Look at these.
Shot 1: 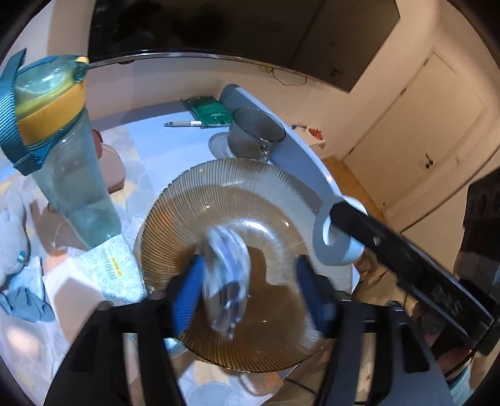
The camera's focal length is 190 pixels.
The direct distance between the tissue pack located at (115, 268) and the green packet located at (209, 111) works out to 39 cm.
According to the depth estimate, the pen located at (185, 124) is 36 cm from the camera.
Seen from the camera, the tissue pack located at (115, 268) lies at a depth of 14 cm.
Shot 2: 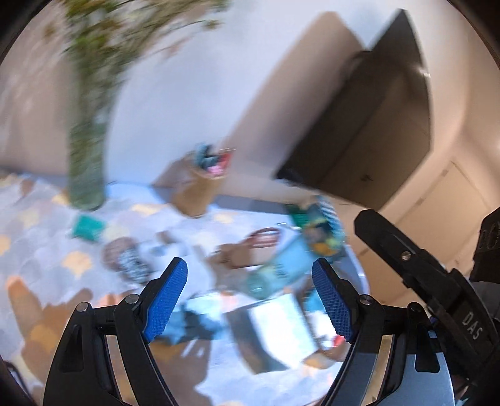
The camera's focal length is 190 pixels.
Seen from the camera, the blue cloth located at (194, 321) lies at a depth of 24 cm.
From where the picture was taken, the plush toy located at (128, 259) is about 24 cm away.
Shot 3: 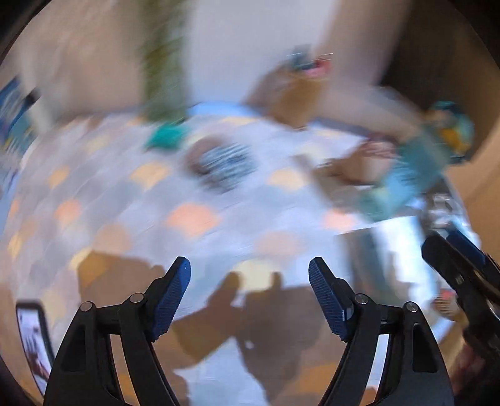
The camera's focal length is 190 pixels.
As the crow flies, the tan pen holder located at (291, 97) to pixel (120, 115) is 34 cm.
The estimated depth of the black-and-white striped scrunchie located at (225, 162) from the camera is 23 cm.
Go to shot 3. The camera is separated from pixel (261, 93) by 36 cm.
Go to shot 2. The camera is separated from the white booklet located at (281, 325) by 27 cm.
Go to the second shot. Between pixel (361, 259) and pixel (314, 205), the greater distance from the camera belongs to pixel (361, 259).
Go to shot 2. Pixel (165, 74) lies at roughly 24 cm from the camera.
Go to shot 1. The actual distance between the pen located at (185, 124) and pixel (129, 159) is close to 15 cm.
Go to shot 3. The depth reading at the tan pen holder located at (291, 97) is 29 cm.
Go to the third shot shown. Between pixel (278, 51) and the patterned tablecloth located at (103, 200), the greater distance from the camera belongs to pixel (278, 51).
